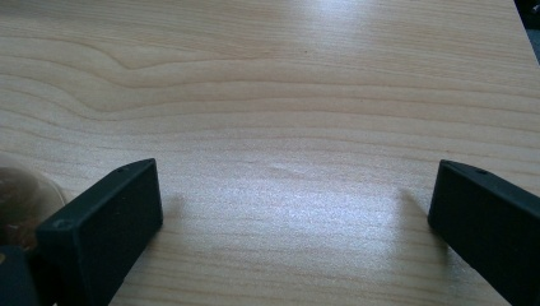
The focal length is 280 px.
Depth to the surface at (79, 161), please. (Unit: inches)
Roughly 4.2 inches from the viewpoint.
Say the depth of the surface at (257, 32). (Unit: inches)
Somewhere near 5.5 inches.
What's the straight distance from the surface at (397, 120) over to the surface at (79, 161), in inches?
I get 5.1 inches.
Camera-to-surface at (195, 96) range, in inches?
4.8 inches, roughly.
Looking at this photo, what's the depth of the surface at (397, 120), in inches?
Roughly 4.6 inches.
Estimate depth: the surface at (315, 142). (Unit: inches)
4.4 inches, roughly.
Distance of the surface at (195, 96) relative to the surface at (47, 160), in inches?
About 2.5 inches apart.
